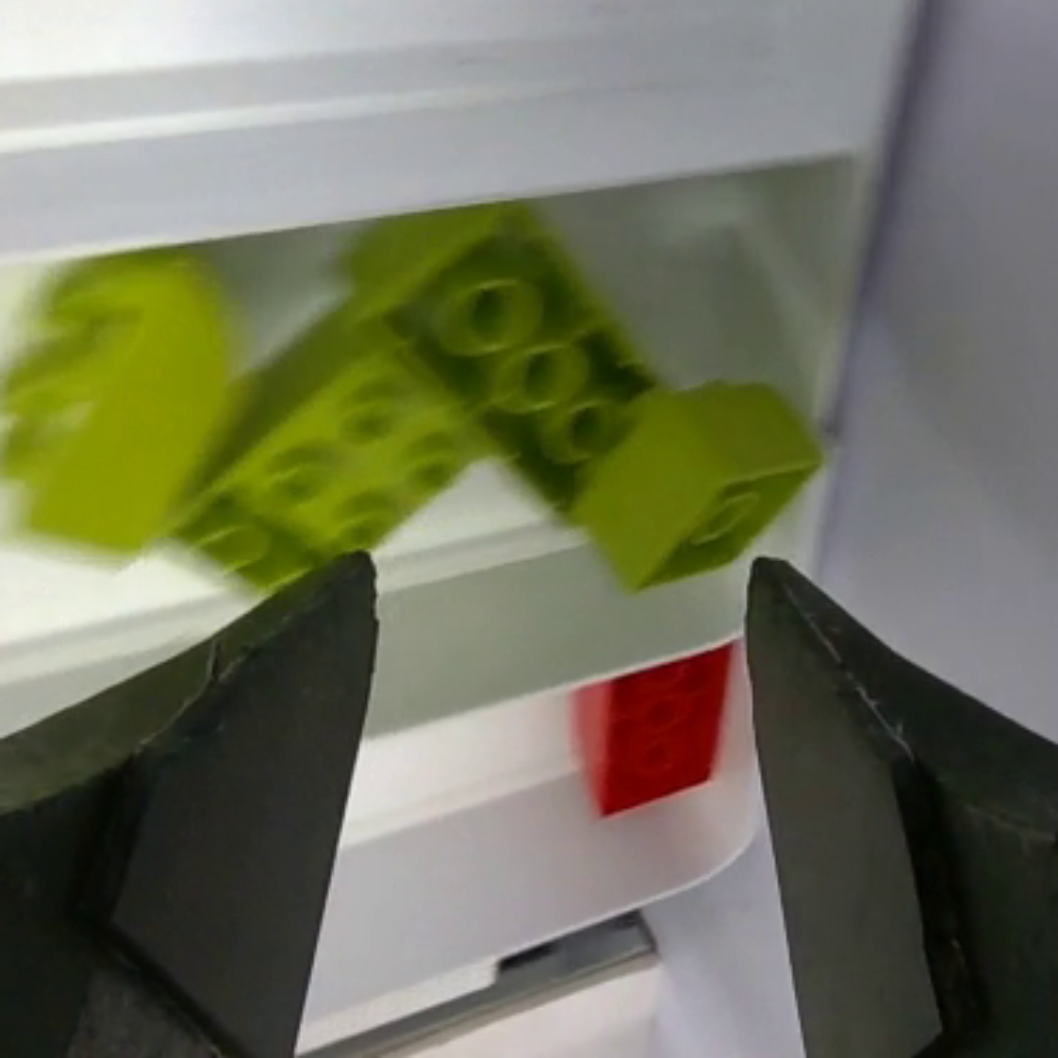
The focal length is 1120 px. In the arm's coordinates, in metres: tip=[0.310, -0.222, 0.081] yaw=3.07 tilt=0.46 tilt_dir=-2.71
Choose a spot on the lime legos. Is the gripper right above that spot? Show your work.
Lime legos: pixel (349, 434)
Going straight down, the gripper lands at: (459, 405)
Error right in the image ≈ -0.018 m
Error up in the image ≈ -0.001 m
Image right, in the arm's axes = (cos(yaw), sin(yaw)) = (cos(3.07), sin(3.07)) = (-0.997, 0.072)
Image up, in the arm's axes = (-sin(yaw), cos(yaw)) = (-0.072, -0.997)
Move = error right × image right + error up × image up = -0.018 × (-0.997, 0.072) + (-0.001) × (-0.072, -0.997) = (0.018, 0.000) m
Target = tip + move = (0.310, -0.222) + (0.018, 0.000) = (0.328, -0.222) m
Length of the move = √(0.018² + 0.000²) = 0.018 m
Lined up (within 0.02 m)? 0.018 < 0.02, so yes
